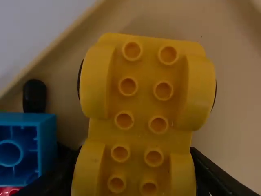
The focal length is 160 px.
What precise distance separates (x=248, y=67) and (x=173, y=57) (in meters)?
0.055

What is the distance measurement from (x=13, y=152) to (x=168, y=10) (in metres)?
0.111

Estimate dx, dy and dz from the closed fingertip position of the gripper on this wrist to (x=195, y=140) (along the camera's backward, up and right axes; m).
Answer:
(-0.004, 0.009, 0.038)

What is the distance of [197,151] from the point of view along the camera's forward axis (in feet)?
0.280

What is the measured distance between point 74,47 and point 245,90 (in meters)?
0.105

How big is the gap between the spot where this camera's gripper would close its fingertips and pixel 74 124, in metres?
0.043

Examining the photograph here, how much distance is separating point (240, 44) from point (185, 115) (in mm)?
61

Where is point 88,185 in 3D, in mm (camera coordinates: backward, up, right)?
(-65, -36, -19)

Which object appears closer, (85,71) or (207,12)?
(85,71)

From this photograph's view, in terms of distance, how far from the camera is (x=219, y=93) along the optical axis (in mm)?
95

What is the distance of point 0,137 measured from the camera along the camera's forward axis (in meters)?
0.076

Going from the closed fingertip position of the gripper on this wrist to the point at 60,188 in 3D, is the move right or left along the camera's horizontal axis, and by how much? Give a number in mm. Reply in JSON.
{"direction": "left", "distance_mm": 31}

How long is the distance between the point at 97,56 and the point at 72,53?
0.125 ft

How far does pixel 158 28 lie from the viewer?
92 mm

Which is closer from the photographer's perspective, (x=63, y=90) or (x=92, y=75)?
(x=92, y=75)

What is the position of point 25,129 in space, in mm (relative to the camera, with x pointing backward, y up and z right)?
(-77, -14, -53)

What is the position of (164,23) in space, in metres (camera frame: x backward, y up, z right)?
(-0.091, 0.044, 0.018)

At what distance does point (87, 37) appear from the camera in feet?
0.305

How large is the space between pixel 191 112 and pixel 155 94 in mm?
17

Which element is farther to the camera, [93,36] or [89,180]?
[93,36]

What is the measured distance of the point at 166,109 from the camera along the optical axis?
0.235 feet

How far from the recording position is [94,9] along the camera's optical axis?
0.296ft

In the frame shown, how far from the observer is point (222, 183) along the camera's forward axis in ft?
0.187

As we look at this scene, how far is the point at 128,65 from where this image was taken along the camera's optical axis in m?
0.070
